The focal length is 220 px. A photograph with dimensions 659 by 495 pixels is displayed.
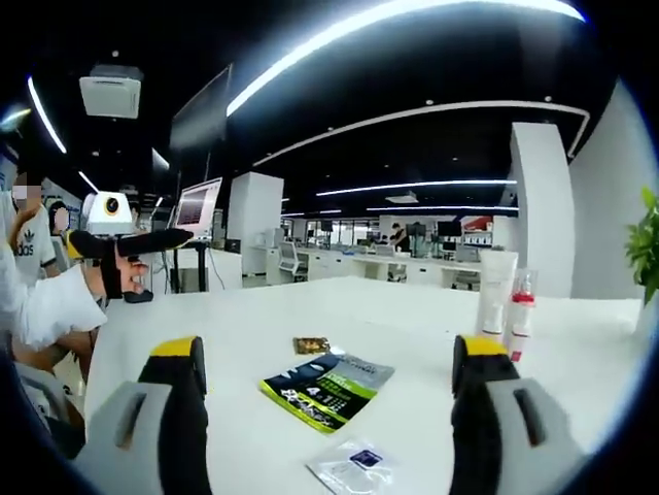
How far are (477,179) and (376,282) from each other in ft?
13.885

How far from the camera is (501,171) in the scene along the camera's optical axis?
10.020 feet

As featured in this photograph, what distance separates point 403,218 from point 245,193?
3.625 metres

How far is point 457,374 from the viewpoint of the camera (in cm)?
7.1

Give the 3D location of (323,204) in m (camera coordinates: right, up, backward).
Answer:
(-0.114, 0.981, -5.103)

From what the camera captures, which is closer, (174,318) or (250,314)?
(174,318)

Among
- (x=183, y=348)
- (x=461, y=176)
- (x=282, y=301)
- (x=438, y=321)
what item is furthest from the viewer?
(x=461, y=176)

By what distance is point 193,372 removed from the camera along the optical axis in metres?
0.064

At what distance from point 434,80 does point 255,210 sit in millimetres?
4089

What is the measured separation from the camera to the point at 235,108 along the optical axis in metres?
2.133

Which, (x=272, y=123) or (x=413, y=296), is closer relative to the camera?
(x=413, y=296)

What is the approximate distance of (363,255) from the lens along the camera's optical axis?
3.203m

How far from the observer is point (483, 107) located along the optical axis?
175.1 centimetres

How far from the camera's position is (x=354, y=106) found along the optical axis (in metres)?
2.410

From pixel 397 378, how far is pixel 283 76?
2762 millimetres

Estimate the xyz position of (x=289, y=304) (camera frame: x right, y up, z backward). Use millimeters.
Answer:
(-112, -170, -605)

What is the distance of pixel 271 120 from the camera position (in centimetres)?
279.7
